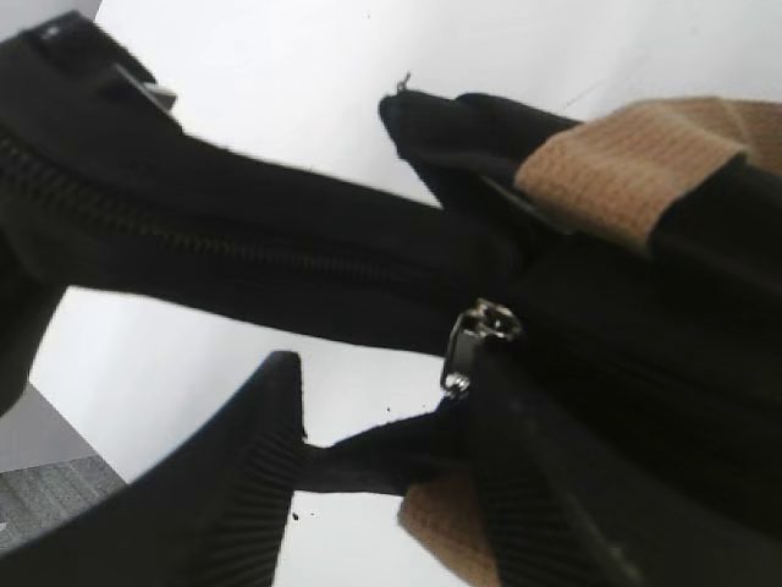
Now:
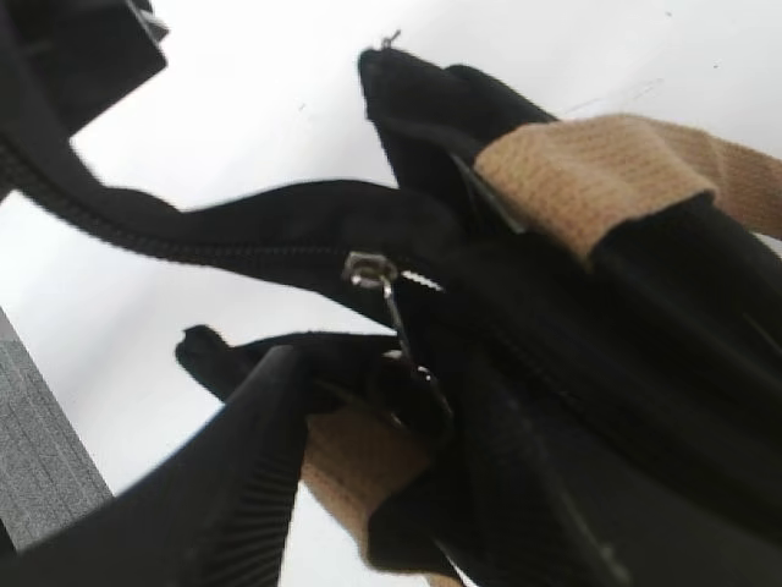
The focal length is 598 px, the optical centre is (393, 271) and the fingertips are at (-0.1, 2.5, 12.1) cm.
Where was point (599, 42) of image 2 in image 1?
[583, 35]
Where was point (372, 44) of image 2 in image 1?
[387, 91]
